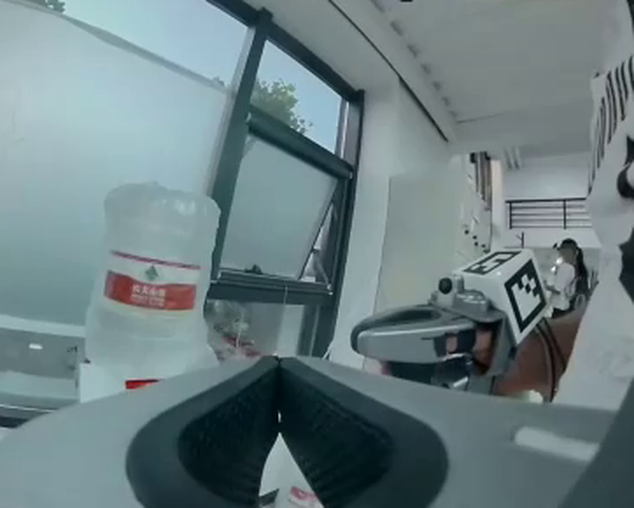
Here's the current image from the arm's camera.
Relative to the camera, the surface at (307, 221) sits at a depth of 169 centimetres.
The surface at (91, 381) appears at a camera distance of 46 centimetres.
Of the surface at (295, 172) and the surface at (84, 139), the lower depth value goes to the surface at (84, 139).
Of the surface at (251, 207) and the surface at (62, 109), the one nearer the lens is the surface at (62, 109).
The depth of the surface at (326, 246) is 177 centimetres.
